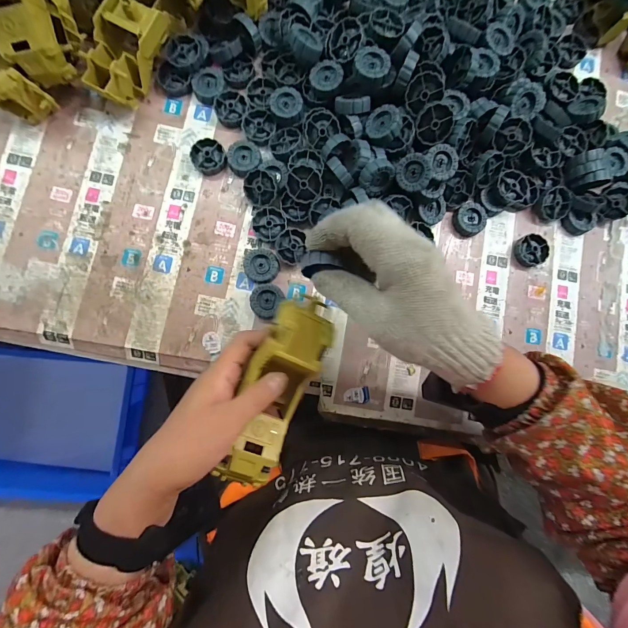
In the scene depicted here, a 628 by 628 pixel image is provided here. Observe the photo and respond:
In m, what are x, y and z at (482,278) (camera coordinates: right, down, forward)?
(0.210, -0.043, 0.381)

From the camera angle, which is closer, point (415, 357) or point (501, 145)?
point (415, 357)

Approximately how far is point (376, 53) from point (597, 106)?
27.5cm

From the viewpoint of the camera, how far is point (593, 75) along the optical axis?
41.3 centimetres

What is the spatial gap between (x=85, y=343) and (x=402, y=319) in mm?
349

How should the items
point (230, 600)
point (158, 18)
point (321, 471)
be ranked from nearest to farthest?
point (230, 600) → point (321, 471) → point (158, 18)

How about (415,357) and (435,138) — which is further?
(435,138)

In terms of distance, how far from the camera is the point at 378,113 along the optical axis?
1.146ft

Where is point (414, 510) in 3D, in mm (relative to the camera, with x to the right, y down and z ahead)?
(84, 162, 251)

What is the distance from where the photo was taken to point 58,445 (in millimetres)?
1076

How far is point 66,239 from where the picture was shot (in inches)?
14.81

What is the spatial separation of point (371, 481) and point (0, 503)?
135.8cm

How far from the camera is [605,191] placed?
1.275ft

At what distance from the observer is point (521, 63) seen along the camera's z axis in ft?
1.190

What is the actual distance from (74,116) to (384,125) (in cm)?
36.4

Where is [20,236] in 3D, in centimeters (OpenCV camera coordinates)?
(-33.1, -8.7, 37.7)

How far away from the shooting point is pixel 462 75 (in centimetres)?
34.5

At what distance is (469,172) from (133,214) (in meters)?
0.393

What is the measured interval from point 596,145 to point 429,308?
37.7 centimetres

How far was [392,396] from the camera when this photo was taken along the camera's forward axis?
1.182 ft

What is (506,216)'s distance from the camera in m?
0.393

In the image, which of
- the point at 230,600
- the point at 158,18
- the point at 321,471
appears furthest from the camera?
the point at 158,18

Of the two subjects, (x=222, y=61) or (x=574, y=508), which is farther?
(x=222, y=61)
